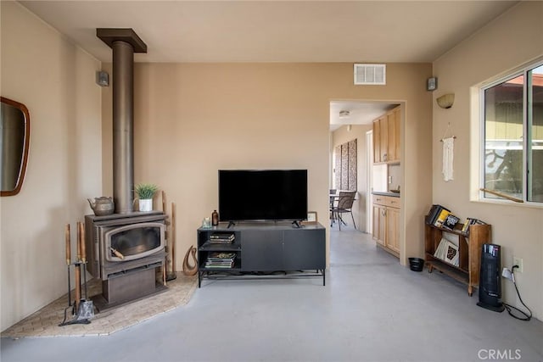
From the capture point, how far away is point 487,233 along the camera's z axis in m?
2.37

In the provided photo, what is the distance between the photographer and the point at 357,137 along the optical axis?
5855 millimetres

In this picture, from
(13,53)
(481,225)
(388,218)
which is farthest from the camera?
(388,218)

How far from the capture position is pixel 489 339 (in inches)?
69.6

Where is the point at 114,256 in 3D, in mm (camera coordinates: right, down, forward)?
(-1471, 710, 2215)

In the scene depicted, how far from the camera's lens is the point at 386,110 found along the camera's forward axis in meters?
4.11

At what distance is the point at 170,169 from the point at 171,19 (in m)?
1.69

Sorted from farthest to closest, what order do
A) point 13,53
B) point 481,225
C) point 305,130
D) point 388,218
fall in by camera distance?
point 388,218 → point 305,130 → point 481,225 → point 13,53

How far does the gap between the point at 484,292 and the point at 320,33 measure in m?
3.00

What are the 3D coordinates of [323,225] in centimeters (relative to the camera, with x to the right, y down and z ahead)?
(69, 59, 309)

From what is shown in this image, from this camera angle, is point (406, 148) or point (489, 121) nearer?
point (489, 121)

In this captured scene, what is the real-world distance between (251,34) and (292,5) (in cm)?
57

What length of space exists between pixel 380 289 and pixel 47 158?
3693 mm

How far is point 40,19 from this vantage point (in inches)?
88.2

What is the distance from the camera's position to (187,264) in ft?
9.89

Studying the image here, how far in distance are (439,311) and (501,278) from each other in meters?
0.75

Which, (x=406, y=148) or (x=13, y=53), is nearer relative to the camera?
(x=13, y=53)

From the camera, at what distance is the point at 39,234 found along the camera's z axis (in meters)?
2.23

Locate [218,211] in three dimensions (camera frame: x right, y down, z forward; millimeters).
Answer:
(-669, 386, 2975)

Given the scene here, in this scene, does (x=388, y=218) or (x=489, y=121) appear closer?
(x=489, y=121)

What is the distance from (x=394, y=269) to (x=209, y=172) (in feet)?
9.19

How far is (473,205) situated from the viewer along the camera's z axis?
2611mm

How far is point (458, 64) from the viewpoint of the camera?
9.16 feet
